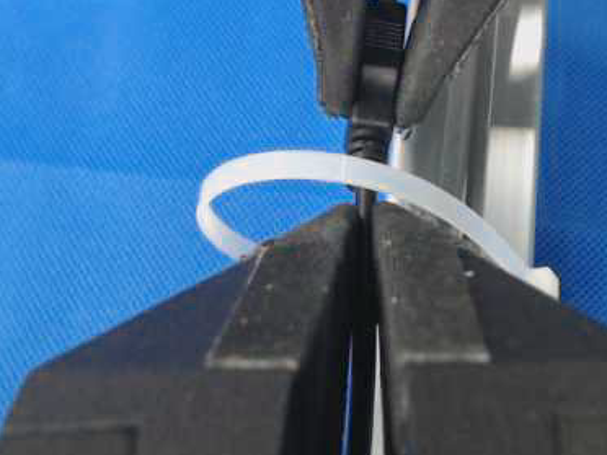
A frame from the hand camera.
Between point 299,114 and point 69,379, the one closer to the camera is point 69,379.
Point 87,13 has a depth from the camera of 261 millimetres.
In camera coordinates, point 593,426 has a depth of 77 millimetres.
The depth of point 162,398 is 83 millimetres.
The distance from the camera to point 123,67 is 254 millimetres.
